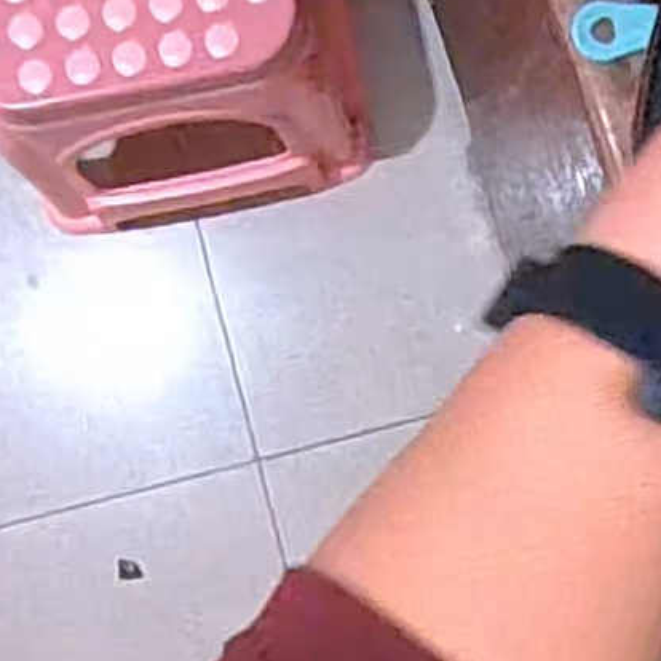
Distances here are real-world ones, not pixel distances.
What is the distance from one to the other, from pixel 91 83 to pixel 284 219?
1.217 ft

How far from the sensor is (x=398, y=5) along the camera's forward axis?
1.21 metres

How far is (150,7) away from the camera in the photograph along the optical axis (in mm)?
894

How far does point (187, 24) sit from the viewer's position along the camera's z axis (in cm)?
89.9

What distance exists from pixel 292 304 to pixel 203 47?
1.343 ft

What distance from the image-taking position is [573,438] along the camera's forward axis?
0.25 m

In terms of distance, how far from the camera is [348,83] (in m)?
1.21

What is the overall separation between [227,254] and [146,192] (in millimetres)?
107

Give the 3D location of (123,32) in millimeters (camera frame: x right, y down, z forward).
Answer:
(-143, -210, 893)

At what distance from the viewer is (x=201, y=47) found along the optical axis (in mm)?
902

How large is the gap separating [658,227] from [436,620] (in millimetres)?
101

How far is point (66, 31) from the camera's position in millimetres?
895

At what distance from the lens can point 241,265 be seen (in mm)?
1238

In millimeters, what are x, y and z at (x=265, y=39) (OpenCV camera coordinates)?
(-45, -212, 908)

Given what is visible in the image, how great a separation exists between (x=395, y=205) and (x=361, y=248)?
0.06 meters

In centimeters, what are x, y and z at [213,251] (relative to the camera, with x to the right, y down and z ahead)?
(-11.2, -7.7, 121.8)

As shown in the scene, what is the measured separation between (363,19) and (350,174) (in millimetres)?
150

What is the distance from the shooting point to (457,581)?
241mm
